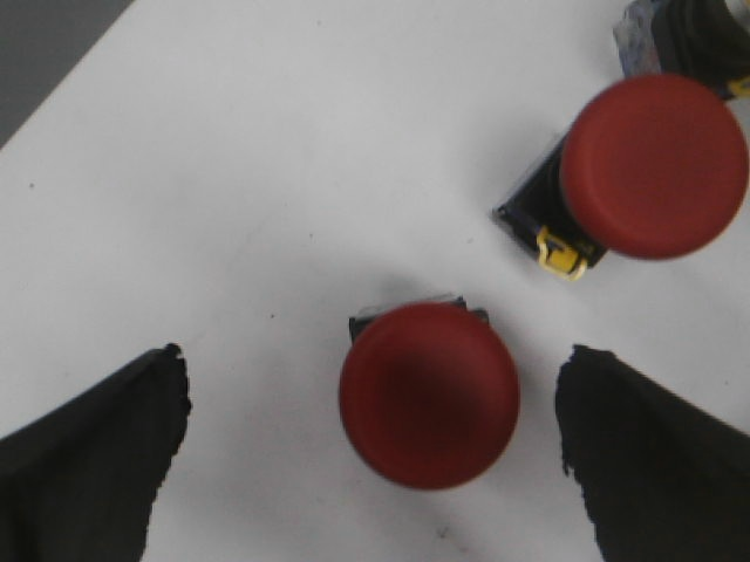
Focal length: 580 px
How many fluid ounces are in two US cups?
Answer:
16 fluid ounces.
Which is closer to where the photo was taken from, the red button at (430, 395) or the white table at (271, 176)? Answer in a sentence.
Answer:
Of the red button at (430, 395) and the white table at (271, 176), the one in front from the camera's view is the red button.
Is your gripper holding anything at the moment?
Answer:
No, its fingers are open on either side of a round red object without touching it.
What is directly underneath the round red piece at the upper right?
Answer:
A black part with a yellow piece.
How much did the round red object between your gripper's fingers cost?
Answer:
I can't tell from the photo.
